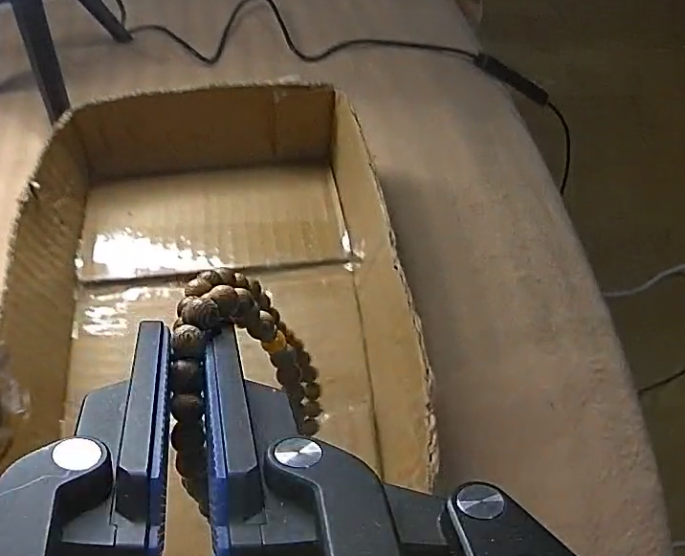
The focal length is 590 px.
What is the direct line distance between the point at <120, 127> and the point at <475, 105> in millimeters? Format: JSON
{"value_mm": 254}

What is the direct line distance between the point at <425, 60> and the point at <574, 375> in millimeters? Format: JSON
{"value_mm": 263}

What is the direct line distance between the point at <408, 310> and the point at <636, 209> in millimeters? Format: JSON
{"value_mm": 699}

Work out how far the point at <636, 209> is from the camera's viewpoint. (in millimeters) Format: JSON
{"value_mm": 800}

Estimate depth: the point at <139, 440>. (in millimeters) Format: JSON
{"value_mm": 85}

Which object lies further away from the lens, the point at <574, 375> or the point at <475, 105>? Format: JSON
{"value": "point at <475, 105>"}

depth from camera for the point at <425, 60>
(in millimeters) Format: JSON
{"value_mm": 438}

